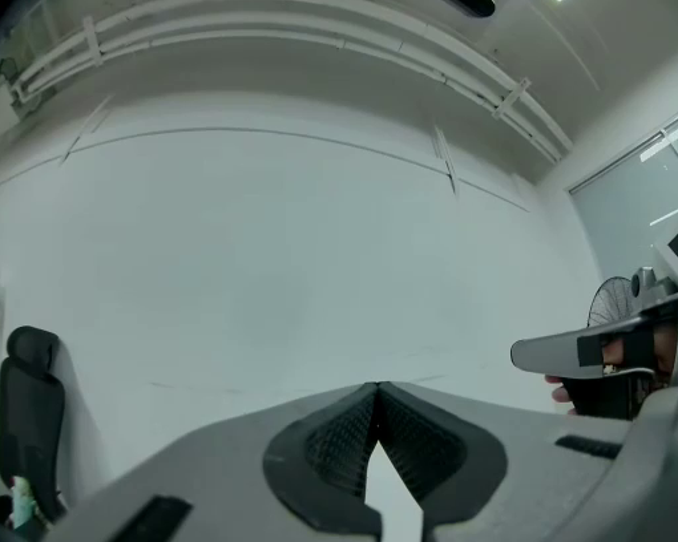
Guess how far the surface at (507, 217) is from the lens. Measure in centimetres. About 109.7 cm from the camera.
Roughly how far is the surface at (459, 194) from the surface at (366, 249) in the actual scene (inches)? It's about 29.8 in.
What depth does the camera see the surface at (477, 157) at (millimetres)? The surface at (477, 157) sits about 1297 mm away.
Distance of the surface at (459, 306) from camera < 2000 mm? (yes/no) yes
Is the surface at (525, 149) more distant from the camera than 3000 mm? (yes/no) no
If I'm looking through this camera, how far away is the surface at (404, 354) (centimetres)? Estimated at 65.9 cm.
